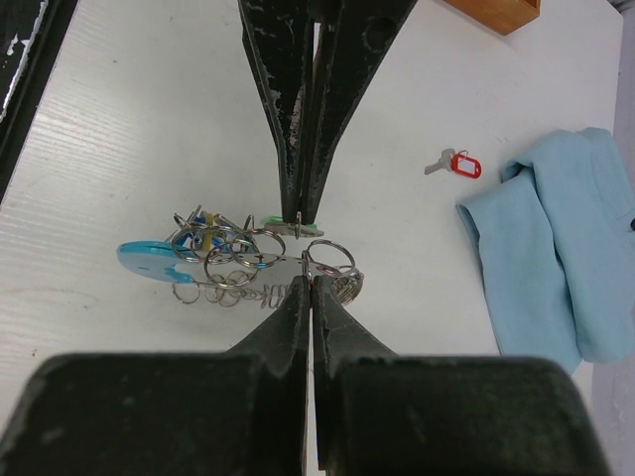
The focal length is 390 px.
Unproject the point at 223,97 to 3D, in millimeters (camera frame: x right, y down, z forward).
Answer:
(-77, -116, 317)

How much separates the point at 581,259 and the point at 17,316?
0.528m

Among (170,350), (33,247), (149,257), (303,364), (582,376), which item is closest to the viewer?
(303,364)

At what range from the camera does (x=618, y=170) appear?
507 mm

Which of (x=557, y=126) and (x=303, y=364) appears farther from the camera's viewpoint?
(x=557, y=126)

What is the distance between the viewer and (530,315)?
1.450 feet

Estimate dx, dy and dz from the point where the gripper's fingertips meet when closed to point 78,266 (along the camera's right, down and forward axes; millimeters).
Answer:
(-161, 2, 113)

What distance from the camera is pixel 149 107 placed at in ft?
0.952

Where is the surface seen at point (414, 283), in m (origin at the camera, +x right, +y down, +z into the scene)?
(0.100, 0.045, 0.398)

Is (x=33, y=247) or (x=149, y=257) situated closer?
(x=149, y=257)

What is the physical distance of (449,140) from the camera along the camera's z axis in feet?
1.426

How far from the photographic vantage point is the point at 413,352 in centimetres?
39.3

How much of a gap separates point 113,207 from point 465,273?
35.5 cm

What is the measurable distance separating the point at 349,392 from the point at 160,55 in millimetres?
329

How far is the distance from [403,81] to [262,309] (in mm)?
277

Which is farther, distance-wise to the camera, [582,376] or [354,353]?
[582,376]

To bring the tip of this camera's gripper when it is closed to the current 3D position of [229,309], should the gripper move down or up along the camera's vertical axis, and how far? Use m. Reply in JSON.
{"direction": "down", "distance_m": 0.039}

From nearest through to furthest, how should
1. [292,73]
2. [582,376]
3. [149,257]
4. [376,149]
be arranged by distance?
[292,73], [149,257], [376,149], [582,376]

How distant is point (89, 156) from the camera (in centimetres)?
27.0

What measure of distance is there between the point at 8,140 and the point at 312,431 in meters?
0.285

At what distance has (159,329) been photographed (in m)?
0.284

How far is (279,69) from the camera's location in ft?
0.342

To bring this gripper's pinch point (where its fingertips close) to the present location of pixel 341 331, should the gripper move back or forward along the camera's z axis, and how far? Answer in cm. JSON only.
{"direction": "back", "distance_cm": 5.9}

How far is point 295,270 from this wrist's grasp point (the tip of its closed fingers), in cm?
1.4

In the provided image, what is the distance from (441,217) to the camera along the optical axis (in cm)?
42.1

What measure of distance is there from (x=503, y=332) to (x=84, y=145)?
1.486 feet

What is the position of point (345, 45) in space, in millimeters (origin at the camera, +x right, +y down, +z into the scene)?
(7, -50, 99)
